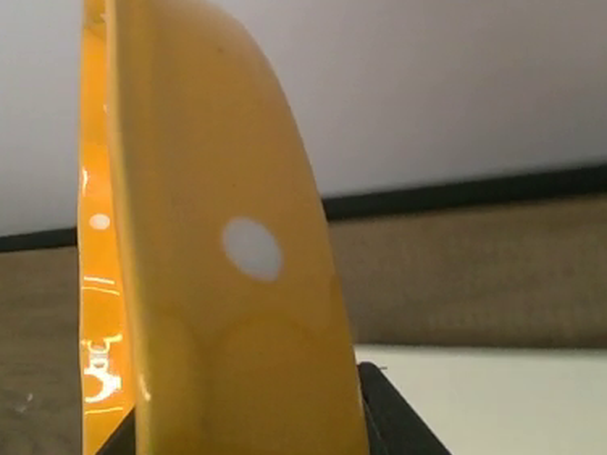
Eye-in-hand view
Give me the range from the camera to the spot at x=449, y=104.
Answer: The camera is separated from the spot at x=449, y=104 by 41.4 cm.
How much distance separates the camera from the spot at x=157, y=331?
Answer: From the viewpoint of this photo, the spot at x=157, y=331 is 6.5 cm away.
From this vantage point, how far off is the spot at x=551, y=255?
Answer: The spot at x=551, y=255 appears at a camera distance of 41.6 cm.
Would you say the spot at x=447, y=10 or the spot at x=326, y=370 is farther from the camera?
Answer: Between the spot at x=447, y=10 and the spot at x=326, y=370, the one lying at greater depth is the spot at x=447, y=10.
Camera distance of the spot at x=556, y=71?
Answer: The spot at x=556, y=71 has a depth from the camera of 37.4 cm.
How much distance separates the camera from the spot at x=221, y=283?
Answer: Judging by eye, the spot at x=221, y=283 is 7.2 cm from the camera.
